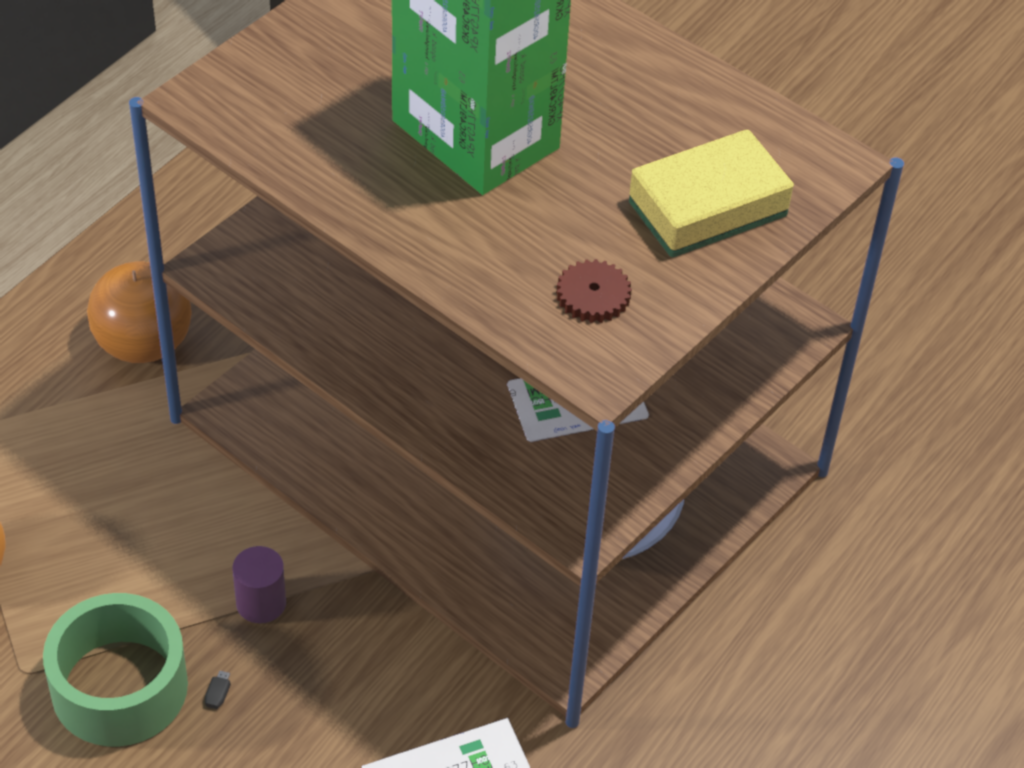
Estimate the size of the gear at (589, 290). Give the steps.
True size ≈ 4.5 cm
Opposite edges: (557, 285), (630, 297)
Apparent size = √((630 - 557)² + (297 - 285)²) = 74 px
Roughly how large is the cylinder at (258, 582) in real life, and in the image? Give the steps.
True size ≈ 5.5 cm
Opposite edges: (256, 546), (262, 622)
Apparent size = √((262 - 256)² + (622 - 546)²) = 76 px
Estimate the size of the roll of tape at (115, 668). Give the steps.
True size ≈ 10.6 cm
Opposite edges: (103, 594), (128, 744)
Apparent size = √((128 - 103)² + (744 - 594)²) = 152 px
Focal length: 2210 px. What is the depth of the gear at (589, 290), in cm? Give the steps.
Distance = focal length · true size / apparent size = 2210 · 4.5 / 74 = 134.4 cm
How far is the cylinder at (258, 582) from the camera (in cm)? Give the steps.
Distance = focal length · true size / apparent size = 2210 · 5.5 / 76 = 159.9 cm
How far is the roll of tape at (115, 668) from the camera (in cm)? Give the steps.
Distance = focal length · true size / apparent size = 2210 · 10.6 / 152 = 154.1 cm
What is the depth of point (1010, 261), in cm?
184.3
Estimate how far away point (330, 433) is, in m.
1.684
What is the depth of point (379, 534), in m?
1.626
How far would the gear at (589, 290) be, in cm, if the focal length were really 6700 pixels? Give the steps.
Distance = focal length · true size / apparent size = 6700 · 4.5 / 74 = 407.4 cm
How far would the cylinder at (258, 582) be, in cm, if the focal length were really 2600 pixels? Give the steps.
Distance = focal length · true size / apparent size = 2600 · 5.5 / 76 = 188.2 cm
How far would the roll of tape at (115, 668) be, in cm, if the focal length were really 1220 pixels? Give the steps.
Distance = focal length · true size / apparent size = 1220 · 10.6 / 152 = 85.1 cm
